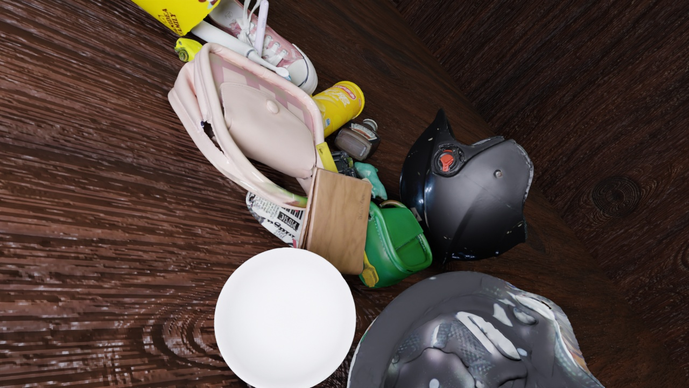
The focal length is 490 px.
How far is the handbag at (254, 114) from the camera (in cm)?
60.0
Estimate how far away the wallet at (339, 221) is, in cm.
56.0
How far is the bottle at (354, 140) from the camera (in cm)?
96.5
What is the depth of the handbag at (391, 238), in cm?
68.6
